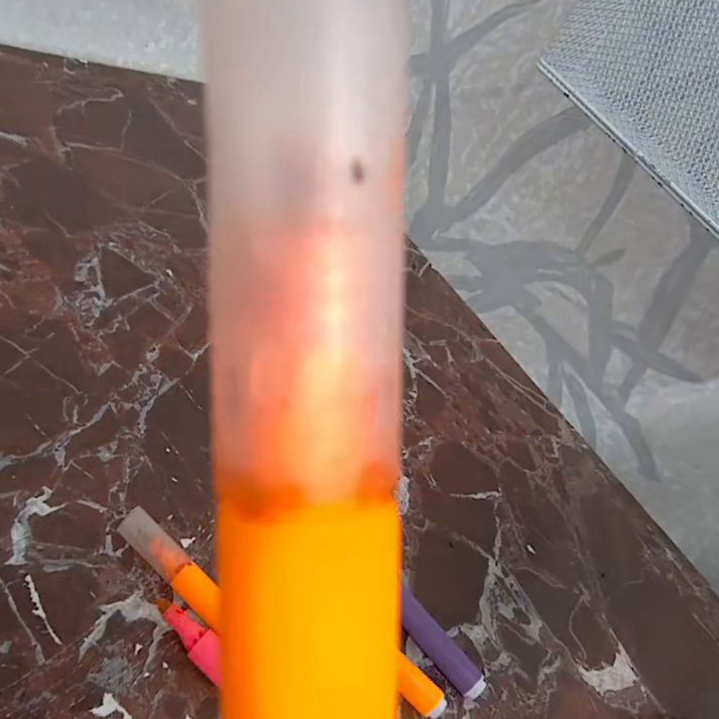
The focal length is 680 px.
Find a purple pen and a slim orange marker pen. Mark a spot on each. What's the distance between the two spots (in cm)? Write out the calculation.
Purple pen: at (418, 622), depth ≈ 37.9 cm
Slim orange marker pen: at (305, 9), depth ≈ 4.4 cm
Offset across the image ≈ 13.2 cm
Depth offset = 37.9 − 4.4 = 33.5 cm
Total distance = √(offset across the image² + depth offset²) = √(13.2² + 33.5²) = 36.0 cm
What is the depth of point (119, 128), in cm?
55.2
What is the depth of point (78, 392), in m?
0.367
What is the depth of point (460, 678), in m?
0.372
